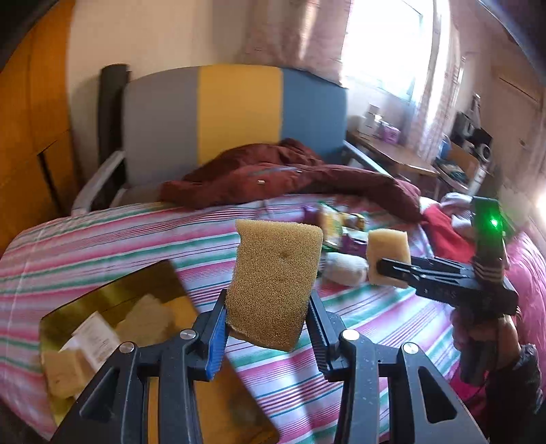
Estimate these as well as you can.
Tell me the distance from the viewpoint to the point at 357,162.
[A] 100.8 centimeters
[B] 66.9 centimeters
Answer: [A] 100.8 centimeters
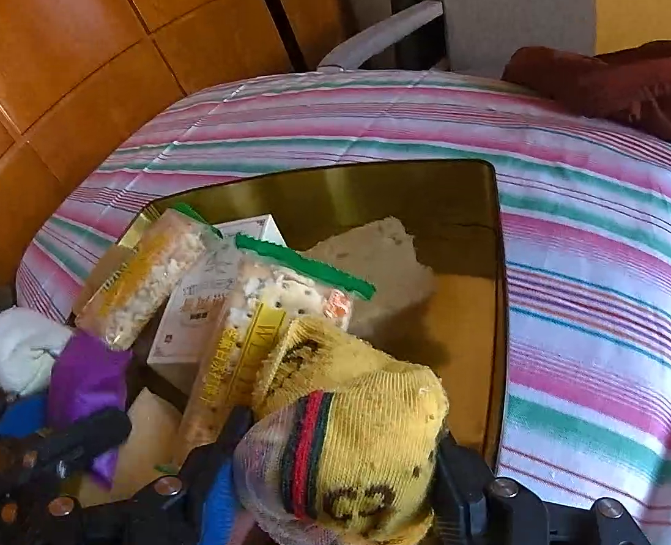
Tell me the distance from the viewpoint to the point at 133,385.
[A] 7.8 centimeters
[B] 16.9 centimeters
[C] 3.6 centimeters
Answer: [B] 16.9 centimeters
